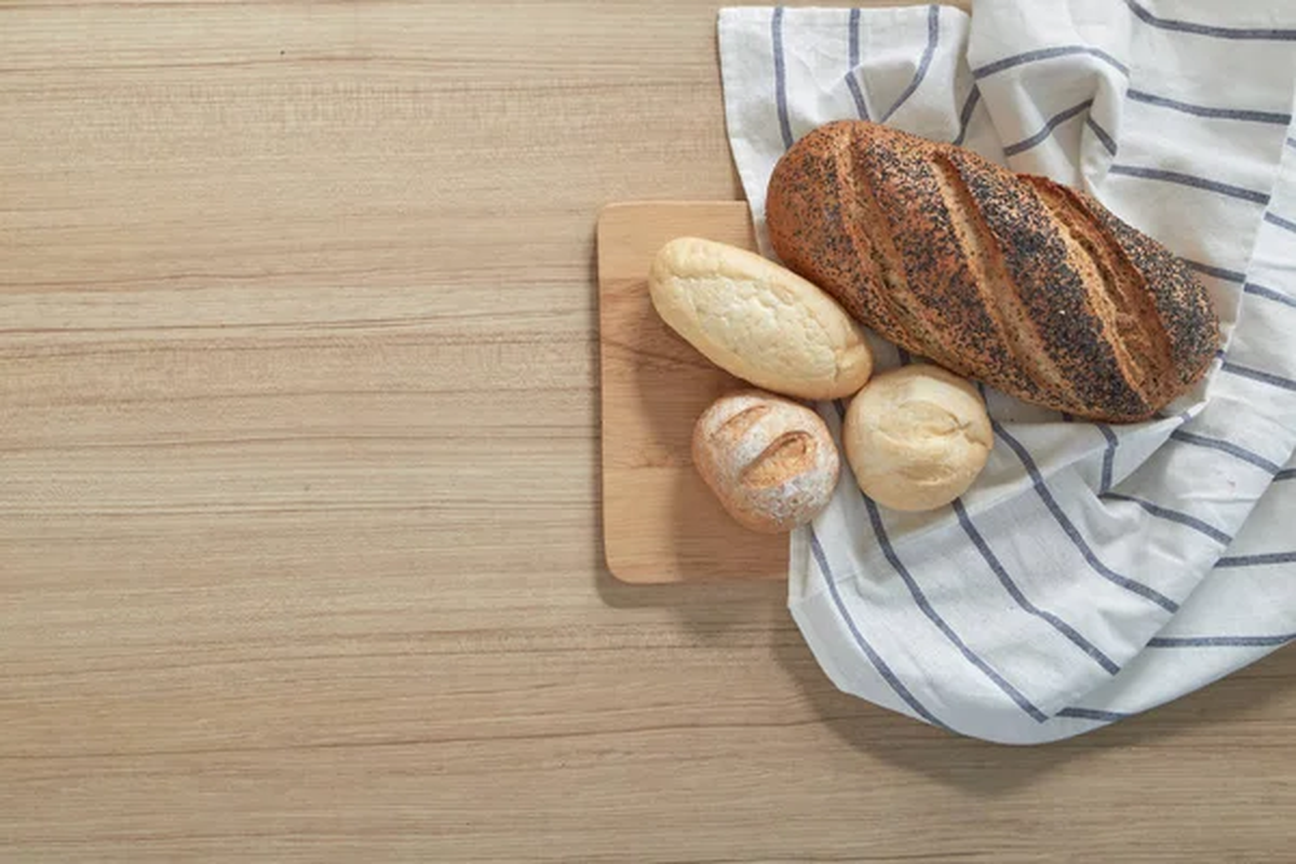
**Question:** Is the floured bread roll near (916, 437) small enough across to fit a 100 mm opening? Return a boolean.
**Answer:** True

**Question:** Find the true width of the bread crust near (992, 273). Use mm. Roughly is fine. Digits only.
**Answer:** 121

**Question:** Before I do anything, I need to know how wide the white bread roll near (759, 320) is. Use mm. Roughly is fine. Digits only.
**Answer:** 68

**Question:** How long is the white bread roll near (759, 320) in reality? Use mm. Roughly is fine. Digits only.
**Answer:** 142

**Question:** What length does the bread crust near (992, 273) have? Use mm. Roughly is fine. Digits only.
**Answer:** 271

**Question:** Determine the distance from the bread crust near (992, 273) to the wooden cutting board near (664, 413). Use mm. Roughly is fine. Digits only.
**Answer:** 215

